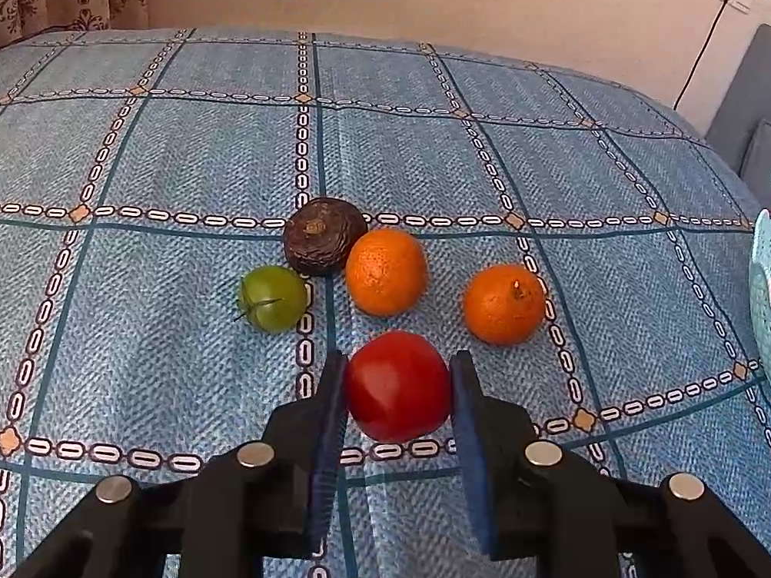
Prompt: For a two-finger grasp, how wide is the green fruit at (270,293)?
Response: Around 30 mm.

Prompt: Depth to the green fruit at (270,293), please.
Response: Around 191 mm.

Prompt: Can you tell how far the dark brown fruit at (317,238) is from the camera?
Response: Around 221 mm.

